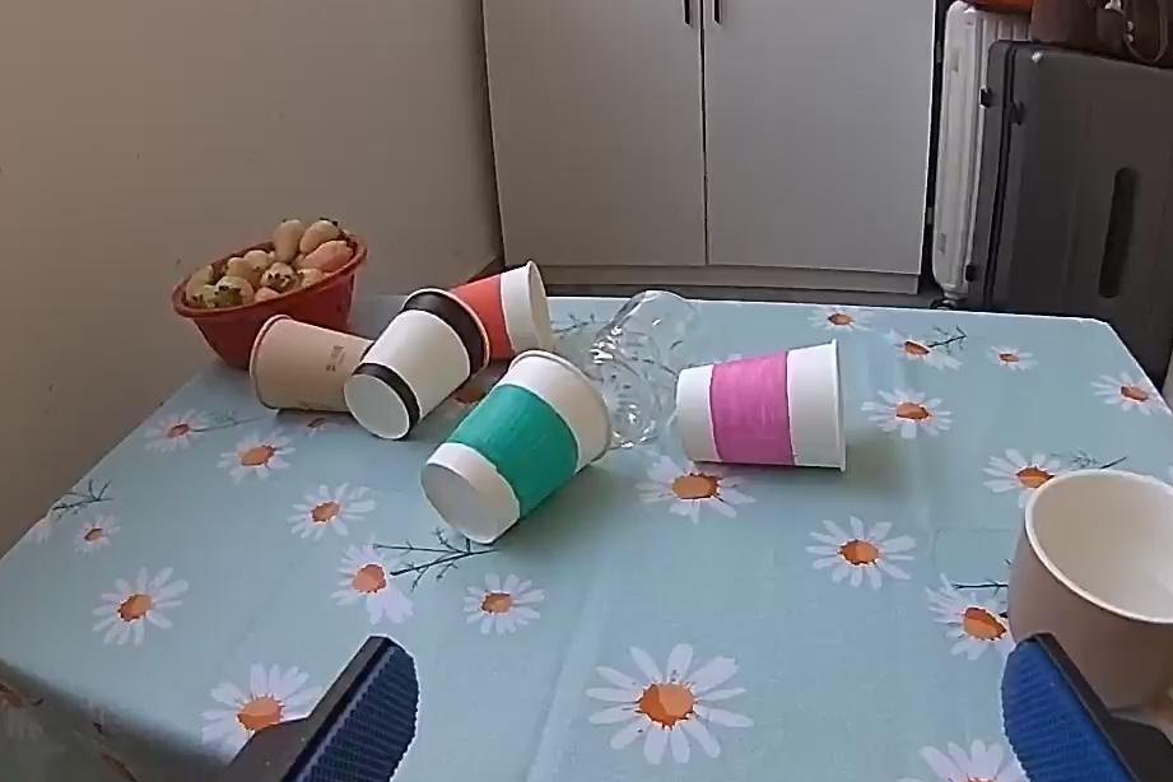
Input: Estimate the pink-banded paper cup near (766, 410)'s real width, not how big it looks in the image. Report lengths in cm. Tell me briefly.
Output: Roughly 5.8 centimeters.
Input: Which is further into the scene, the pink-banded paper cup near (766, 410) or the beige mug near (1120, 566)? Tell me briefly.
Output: The pink-banded paper cup, I'd say.
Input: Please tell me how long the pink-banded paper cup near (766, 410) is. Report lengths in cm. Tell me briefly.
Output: 9.1 centimeters or so.
